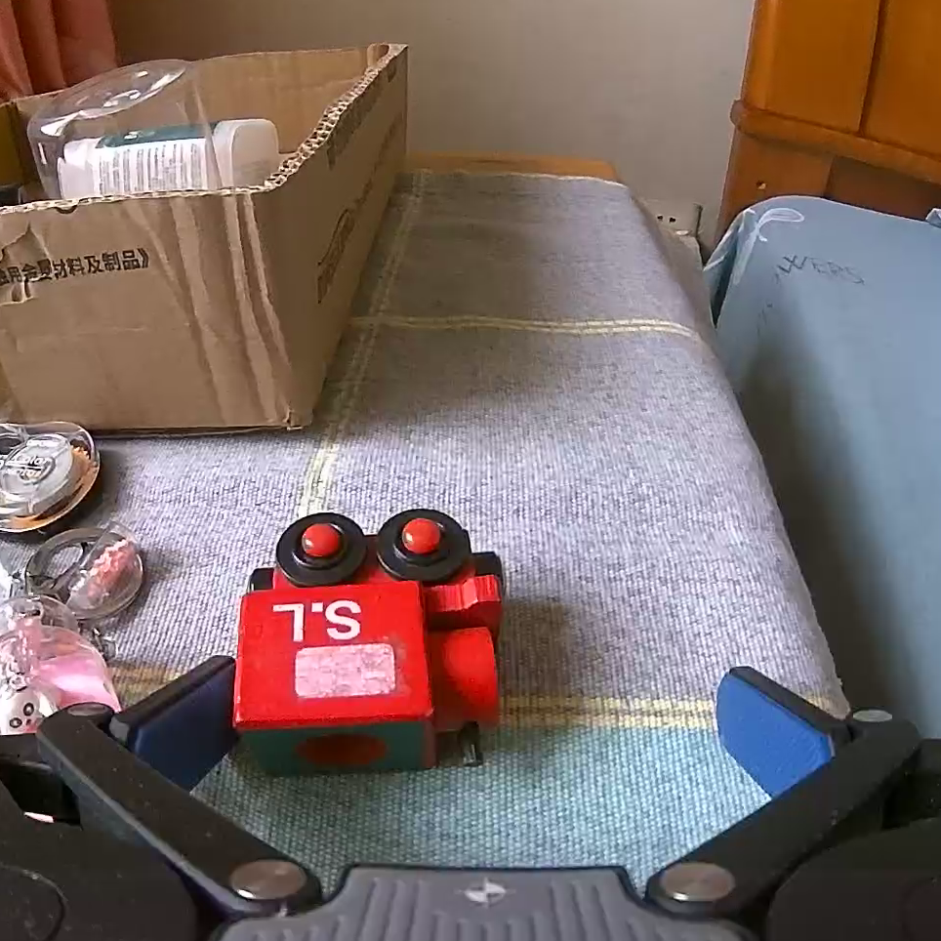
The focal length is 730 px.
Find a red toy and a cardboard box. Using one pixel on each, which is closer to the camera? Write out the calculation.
Red toy: at (365, 639), depth: about 11.8 cm
Cardboard box: at (159, 308), depth: about 17.2 cm
Compare the depths: 11.8 < 17.2
Closer: red toy
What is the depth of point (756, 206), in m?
0.64
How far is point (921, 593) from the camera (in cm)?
31.1
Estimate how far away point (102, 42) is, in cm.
58.2
